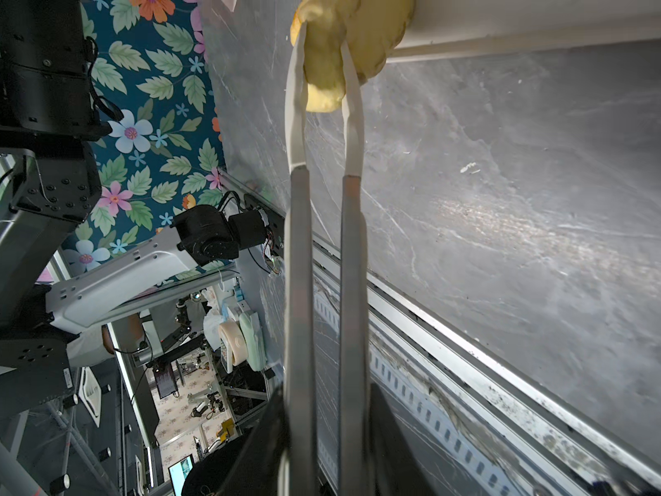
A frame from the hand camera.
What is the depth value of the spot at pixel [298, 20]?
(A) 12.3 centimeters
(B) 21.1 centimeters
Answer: A
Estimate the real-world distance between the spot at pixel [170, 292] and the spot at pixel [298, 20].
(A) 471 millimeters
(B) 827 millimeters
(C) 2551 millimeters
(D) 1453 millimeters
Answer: B
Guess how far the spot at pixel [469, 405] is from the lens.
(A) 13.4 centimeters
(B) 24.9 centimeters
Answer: B
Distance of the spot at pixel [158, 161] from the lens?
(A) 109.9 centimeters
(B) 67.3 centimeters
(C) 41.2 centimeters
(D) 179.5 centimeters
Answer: B
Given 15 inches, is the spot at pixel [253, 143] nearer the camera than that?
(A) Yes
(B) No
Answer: B
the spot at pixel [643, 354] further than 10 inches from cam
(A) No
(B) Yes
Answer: A
